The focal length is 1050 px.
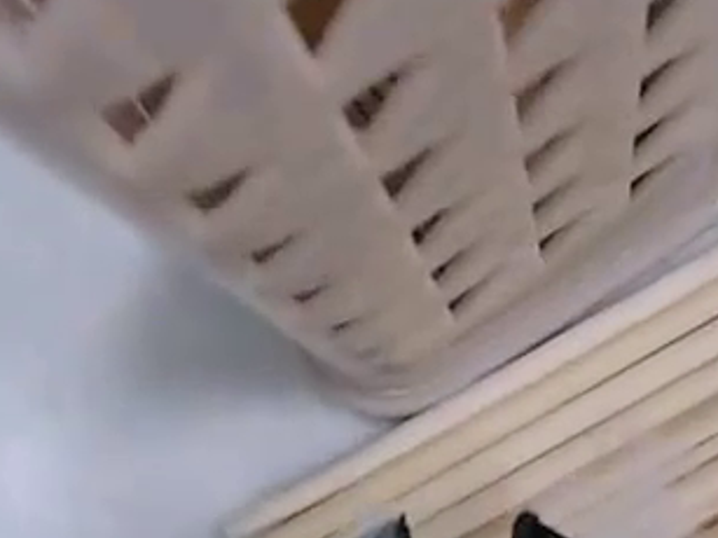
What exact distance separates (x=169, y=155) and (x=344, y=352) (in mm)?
73

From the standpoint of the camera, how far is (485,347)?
18.4 cm

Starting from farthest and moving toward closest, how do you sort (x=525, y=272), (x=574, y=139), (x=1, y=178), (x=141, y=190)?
(x=1, y=178) > (x=525, y=272) > (x=574, y=139) > (x=141, y=190)

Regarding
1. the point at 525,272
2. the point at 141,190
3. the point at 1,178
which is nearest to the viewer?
the point at 141,190

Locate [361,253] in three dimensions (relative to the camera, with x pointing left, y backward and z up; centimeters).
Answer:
(0.0, -12.5, 0.2)

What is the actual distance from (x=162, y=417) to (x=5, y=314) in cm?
4.0

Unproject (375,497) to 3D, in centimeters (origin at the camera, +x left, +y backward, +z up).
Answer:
(-0.3, -18.5, -4.0)

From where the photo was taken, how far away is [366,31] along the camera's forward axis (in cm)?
8.7

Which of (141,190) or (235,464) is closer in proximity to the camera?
(141,190)

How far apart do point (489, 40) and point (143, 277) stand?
0.427ft

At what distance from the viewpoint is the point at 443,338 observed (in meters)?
0.176

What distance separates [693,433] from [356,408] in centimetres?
6.1

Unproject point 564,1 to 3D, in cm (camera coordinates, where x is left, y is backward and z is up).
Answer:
(-1.9, -9.8, 2.5)

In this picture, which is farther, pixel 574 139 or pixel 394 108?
pixel 574 139

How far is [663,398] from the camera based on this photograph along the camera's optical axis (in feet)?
0.586

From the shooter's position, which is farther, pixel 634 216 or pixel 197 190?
pixel 634 216

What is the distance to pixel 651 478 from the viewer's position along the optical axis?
0.174m

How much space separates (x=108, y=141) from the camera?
83mm

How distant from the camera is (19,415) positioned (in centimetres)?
21.0

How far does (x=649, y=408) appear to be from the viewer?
17.9cm

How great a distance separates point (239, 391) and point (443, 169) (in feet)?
0.315

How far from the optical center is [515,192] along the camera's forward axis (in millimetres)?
134

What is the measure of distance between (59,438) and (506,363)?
0.087m
